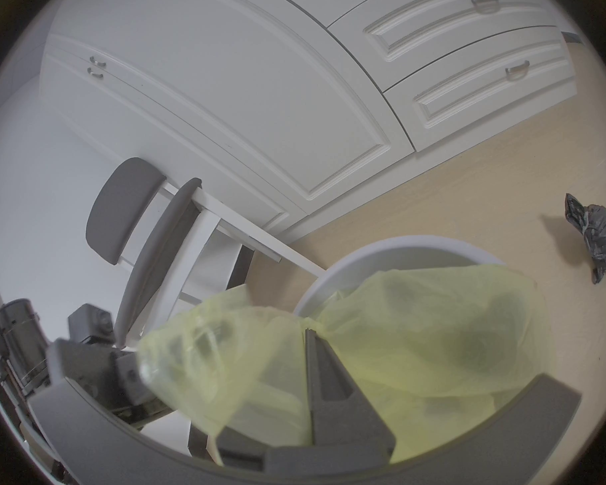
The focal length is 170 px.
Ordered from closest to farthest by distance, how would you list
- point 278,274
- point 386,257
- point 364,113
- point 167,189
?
1. point 386,257
2. point 364,113
3. point 167,189
4. point 278,274

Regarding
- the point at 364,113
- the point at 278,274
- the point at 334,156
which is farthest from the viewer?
the point at 278,274

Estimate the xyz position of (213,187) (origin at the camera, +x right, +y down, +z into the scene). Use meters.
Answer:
(-0.322, -0.200, 0.563)

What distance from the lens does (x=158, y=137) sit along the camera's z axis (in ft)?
1.31

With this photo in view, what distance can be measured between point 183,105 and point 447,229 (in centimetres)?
73.3

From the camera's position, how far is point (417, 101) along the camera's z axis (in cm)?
28.0

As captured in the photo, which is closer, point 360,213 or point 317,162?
point 317,162

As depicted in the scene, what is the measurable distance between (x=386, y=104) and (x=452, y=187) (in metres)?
0.26

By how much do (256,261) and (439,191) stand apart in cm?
92.3

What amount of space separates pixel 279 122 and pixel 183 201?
0.30 metres

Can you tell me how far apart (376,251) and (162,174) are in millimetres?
756

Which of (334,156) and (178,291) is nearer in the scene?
(178,291)

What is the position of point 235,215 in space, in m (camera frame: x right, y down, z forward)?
(-0.133, -0.054, 0.327)

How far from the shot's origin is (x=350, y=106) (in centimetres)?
32.6

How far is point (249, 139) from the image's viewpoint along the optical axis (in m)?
0.42

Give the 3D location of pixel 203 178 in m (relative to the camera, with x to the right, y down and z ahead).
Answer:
(-0.350, -0.225, 0.532)

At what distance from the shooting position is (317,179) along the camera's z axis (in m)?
0.50

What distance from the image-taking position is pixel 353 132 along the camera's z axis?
1.235 feet

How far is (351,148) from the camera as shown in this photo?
0.41m

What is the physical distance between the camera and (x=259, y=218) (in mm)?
675

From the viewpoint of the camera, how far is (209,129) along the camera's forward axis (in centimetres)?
39.5

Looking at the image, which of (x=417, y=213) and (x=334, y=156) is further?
(x=334, y=156)

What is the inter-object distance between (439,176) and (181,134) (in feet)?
2.49
